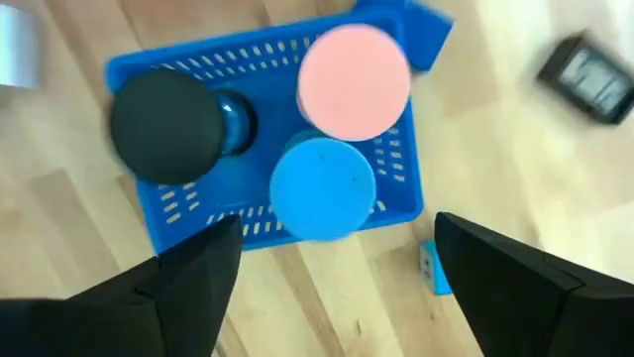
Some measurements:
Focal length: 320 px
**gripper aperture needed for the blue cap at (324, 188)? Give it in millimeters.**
~44mm

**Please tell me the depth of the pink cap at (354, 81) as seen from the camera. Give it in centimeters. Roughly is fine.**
~13cm

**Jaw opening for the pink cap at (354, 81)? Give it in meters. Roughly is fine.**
~0.04m

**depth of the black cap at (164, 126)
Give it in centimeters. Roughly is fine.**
~13cm

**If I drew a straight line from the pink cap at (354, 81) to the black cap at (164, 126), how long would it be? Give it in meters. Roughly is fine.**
~0.08m

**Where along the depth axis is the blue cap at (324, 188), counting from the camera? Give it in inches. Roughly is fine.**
~5in

